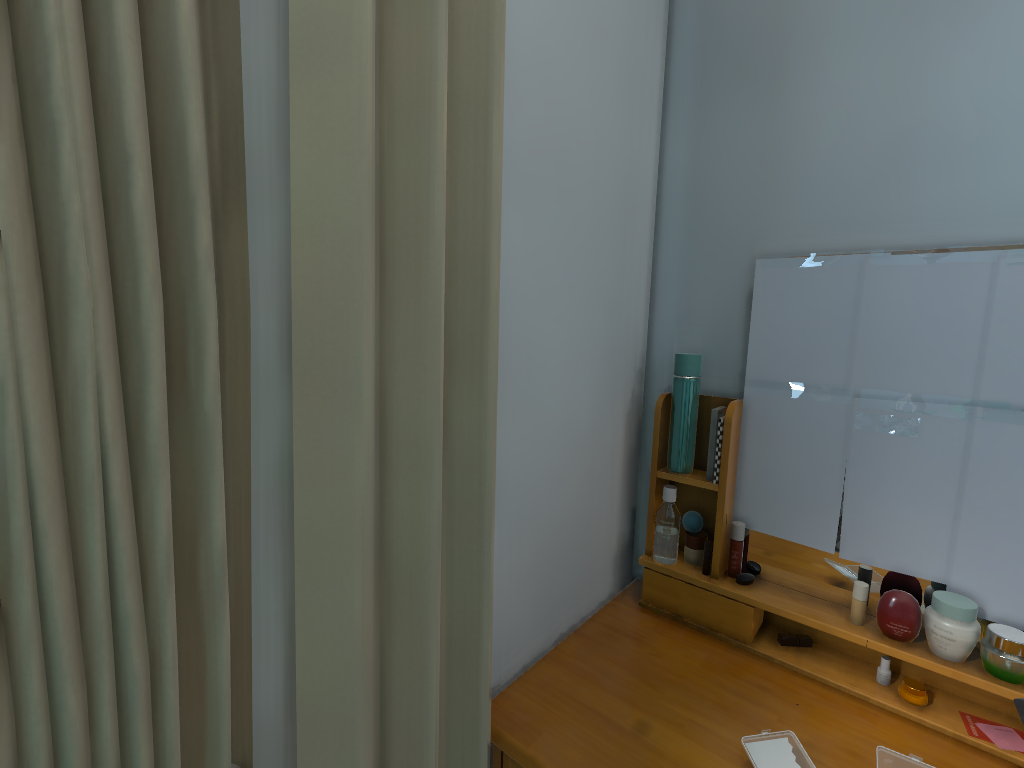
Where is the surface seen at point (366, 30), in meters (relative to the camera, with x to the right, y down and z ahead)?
(-0.133, -0.324, 0.449)

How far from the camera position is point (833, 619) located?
2.856ft

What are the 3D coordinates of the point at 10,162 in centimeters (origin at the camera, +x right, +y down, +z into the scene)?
(-28.7, -12.7, 28.0)

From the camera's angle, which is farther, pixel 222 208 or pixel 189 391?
pixel 222 208

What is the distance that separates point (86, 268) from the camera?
0.30 meters

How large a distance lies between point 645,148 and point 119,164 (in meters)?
0.98

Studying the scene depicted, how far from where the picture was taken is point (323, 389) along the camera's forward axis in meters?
0.47

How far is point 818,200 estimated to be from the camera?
91.7cm

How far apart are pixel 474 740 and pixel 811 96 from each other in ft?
4.01

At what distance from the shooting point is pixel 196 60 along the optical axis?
34.7cm

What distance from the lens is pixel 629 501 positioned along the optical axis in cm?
117.4

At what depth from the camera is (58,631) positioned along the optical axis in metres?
0.31

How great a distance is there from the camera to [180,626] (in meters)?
0.41

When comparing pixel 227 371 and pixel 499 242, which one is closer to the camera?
pixel 227 371

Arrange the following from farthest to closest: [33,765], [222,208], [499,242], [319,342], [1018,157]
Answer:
[1018,157], [499,242], [319,342], [222,208], [33,765]

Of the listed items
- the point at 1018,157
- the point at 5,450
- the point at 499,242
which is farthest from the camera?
the point at 1018,157

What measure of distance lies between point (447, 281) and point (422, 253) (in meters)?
0.08

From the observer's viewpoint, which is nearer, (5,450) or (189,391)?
(5,450)

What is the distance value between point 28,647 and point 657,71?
1281 mm

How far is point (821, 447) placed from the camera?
35.71 inches

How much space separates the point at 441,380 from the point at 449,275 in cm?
14.3

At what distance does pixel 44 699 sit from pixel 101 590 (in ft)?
0.23

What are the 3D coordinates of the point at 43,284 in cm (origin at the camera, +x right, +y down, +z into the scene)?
(-29.8, -6.3, 31.2)
